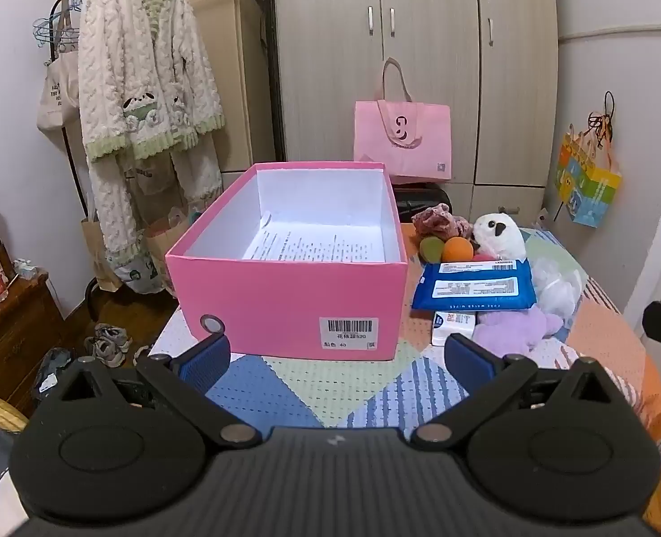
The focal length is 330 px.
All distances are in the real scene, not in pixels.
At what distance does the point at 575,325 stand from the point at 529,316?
0.315ft

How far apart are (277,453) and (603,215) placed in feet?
3.599

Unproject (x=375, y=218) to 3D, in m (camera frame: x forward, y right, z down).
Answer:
(0.524, 0.072, -0.079)

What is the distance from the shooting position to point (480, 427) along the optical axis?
0.205 feet

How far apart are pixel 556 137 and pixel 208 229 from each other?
4.301ft

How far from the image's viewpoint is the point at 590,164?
0.701 m

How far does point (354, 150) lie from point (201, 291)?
843mm

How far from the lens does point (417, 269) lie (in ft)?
1.433

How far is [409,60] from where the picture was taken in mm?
939

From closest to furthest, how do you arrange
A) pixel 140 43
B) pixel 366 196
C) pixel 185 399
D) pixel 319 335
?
1. pixel 185 399
2. pixel 319 335
3. pixel 366 196
4. pixel 140 43

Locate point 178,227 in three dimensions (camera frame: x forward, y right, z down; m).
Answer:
(1.079, -0.530, -0.140)

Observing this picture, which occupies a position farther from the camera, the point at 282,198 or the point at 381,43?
the point at 381,43

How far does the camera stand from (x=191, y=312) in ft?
0.973

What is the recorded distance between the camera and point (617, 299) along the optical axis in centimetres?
71.1

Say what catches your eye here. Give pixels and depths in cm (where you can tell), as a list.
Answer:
- pink box [294,300]: 27.2 cm
- metal eyelet [212,324]
- printed paper sheet [326,248]: 48.4 cm

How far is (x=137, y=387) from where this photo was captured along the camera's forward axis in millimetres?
80

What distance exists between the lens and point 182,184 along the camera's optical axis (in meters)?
1.197

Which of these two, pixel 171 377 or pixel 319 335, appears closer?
pixel 171 377
